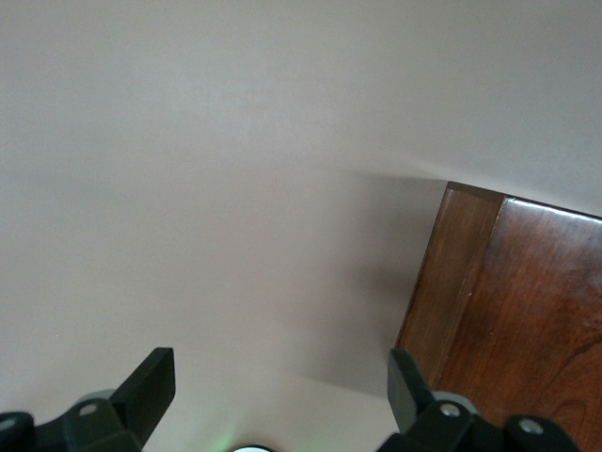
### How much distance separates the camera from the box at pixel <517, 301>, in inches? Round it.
16 inches

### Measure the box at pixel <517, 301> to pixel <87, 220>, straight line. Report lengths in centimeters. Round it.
69 centimeters

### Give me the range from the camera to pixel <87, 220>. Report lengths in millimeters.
659 millimeters

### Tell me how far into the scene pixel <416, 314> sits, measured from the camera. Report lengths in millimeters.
576 millimeters

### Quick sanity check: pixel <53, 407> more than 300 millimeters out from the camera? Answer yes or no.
Yes

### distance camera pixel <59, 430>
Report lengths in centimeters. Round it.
10 centimeters

